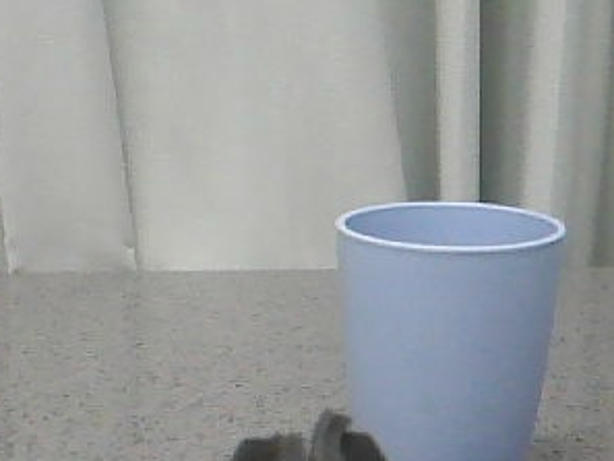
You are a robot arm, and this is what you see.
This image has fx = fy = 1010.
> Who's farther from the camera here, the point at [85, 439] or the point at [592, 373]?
the point at [592, 373]
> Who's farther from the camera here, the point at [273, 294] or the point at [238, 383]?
the point at [273, 294]
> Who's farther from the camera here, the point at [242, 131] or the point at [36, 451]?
the point at [242, 131]
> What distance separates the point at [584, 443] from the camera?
around 42.5 cm
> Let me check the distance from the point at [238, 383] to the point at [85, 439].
around 8.8 cm
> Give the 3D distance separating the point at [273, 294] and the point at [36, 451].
around 24.7 cm
